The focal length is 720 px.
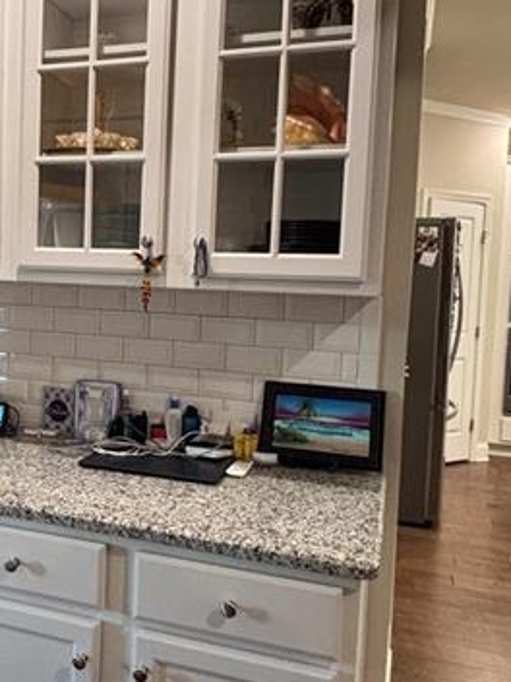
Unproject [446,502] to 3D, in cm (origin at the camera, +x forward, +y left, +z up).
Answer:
(506, -122, -107)

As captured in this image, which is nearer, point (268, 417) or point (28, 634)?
point (28, 634)

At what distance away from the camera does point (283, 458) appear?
1.94 metres

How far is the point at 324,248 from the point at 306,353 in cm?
38

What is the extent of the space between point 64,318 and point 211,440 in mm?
592

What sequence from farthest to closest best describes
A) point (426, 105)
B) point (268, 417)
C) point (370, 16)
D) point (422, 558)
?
point (426, 105)
point (422, 558)
point (268, 417)
point (370, 16)

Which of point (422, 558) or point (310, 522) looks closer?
point (310, 522)

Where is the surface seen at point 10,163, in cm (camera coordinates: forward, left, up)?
(183, 66, 48)

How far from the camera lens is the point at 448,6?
12.4 ft

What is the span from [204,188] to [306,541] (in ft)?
2.78

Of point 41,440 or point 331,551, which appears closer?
point 331,551

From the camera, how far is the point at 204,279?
1763 millimetres

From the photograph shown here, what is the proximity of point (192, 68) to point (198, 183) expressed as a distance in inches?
10.9

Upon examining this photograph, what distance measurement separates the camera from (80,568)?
4.86 ft

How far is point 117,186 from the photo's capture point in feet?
5.97

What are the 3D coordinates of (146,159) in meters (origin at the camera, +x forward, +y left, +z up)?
(1.75, 0.28, 0.45)

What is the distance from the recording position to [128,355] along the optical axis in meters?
2.11

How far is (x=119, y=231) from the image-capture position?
182cm

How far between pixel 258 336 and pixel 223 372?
145mm

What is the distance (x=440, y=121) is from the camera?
5643 millimetres

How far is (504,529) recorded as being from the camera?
4.58 metres

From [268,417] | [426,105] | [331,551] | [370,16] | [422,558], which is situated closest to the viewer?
[331,551]

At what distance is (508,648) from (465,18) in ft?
9.99
